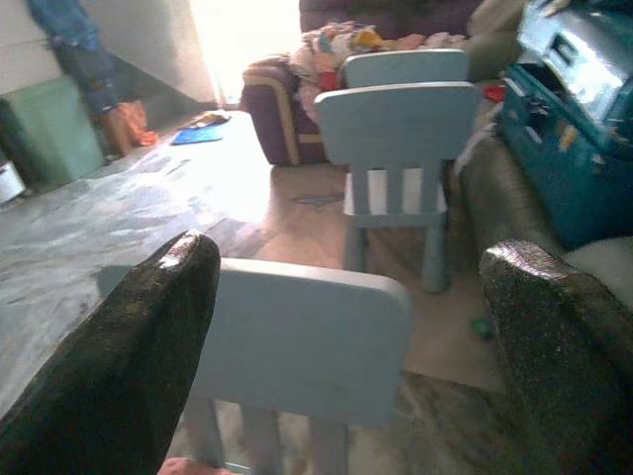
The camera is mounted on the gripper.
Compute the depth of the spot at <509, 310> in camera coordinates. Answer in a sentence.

Measured from the camera, the spot at <509, 310> is 8.8 centimetres away.

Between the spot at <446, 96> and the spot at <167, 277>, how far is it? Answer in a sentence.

Measured in 3D, the distance from the spot at <167, 277> to the spot at <446, 96> is 94.2 centimetres.

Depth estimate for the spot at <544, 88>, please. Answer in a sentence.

Looking through the camera, the spot at <544, 88> is about 81.6 centimetres away.

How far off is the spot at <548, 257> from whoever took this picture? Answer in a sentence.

Looking through the camera, the spot at <548, 257> is about 8.5 centimetres away.

